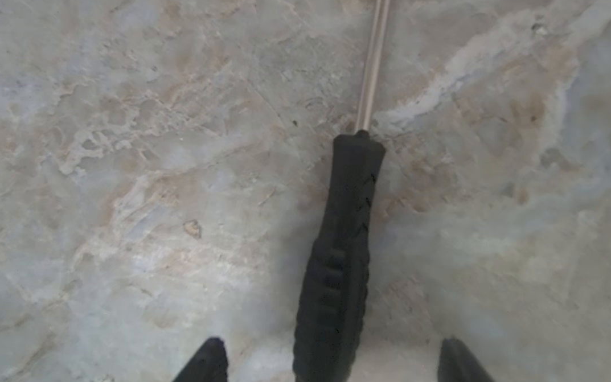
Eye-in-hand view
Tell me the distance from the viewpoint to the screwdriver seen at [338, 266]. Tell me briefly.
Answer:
It's roughly 106 millimetres from the lens.
